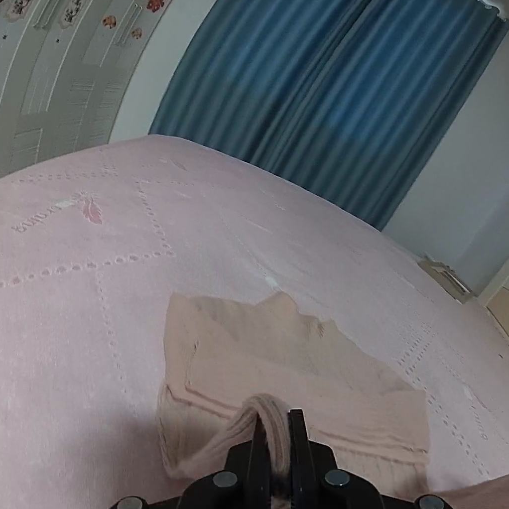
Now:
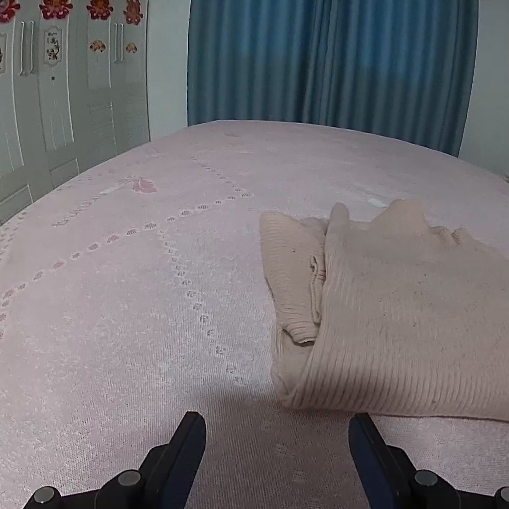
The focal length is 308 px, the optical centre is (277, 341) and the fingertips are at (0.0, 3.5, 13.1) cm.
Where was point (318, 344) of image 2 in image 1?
[187, 402]
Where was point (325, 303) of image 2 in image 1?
[195, 377]
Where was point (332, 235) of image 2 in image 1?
[216, 323]
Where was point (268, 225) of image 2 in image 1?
[173, 306]
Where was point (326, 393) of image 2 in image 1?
[188, 443]
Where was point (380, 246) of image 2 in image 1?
[252, 330]
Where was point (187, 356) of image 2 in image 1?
[106, 391]
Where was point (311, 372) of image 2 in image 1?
[180, 422]
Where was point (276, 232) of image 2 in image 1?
[176, 313]
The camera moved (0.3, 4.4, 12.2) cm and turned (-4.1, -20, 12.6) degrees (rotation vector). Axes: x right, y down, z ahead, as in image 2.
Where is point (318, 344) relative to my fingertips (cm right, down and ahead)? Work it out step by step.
Same point in image 1: (187, 402)
Lens distortion: too large to triangulate
Depth: about 16.9 cm
Right of the camera = (x - centre x) * depth / focal length = (318 - 277) * 16.9 / 308 = 2.2 cm
Down from the camera = (y - centre y) * depth / focal length = (344 - 341) * 16.9 / 308 = 0.2 cm
Offset = (right, down, depth) - fingertips = (2.2, 0.2, 16.9) - (0.0, 3.5, 13.1) = (2.2, -3.3, 3.8) cm
Would the fingertips close on that exact spot? no
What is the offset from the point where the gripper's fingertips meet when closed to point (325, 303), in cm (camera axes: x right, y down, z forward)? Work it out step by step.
Same point in image 1: (195, 377)
Lens distortion: small
With the camera's turn undone = (195, 377) rotated by (4.1, 20, -12.6) degrees = (311, 359)
Shift in y = 359 - 303 = 56 px
Pixels from centre = 359 - 341 = 18 px
Depth = (focal length * move down - pixels from centre * move ahead) / shift = (308 * 4.4 - 18 * 12.2) / 56 = (1355.2 - 219.6) / 56 = 1135.6 / 56 = 20.3 cm
Right of the camera = (x - centre x) * depth / focal length = (325 - 277) * 20.3 / 308 = 3.2 cm
Down from the camera = (y - centre y) * depth / focal length = (303 - 341) * 20.3 / 308 = -2.5 cm
Offset = (right, down, depth) - fingertips = (3.2, -2.5, 20.3) - (0.0, 3.5, 13.1) = (3.2, -6.0, 7.2) cm
Would the fingertips close on that exact spot? no
